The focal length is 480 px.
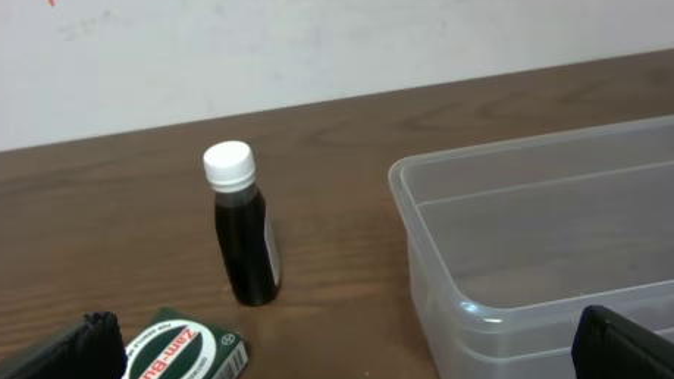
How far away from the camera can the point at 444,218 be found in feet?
1.082

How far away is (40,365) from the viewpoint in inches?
2.88

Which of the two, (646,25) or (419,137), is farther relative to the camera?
(646,25)

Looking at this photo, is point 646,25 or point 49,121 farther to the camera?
point 646,25

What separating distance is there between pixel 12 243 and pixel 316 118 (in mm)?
339

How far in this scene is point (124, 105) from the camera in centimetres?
58.5

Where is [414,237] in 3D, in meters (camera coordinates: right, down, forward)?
(0.042, 0.026, 0.259)

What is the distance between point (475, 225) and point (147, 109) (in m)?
0.439

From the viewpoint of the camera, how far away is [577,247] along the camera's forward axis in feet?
1.173

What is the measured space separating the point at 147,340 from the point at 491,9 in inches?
21.05

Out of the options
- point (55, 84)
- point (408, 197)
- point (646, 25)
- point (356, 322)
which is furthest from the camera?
point (646, 25)

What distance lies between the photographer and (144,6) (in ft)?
1.733

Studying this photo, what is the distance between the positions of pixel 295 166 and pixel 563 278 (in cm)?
27.2

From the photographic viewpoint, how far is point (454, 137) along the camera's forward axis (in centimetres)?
52.0

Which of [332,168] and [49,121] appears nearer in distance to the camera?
[332,168]

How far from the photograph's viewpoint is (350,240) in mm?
398

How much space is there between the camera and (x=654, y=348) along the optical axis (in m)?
0.074

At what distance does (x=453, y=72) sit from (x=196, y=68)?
0.332m

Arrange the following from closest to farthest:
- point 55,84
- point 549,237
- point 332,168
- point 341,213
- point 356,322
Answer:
point 356,322
point 549,237
point 341,213
point 332,168
point 55,84

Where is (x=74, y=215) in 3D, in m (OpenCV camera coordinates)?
(-0.254, 0.025, 0.459)

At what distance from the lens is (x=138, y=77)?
56.9cm

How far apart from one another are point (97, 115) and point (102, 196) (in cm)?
15.4

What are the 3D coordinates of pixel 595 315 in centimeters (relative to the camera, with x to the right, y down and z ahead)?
(4.8, 2.3, 8.9)
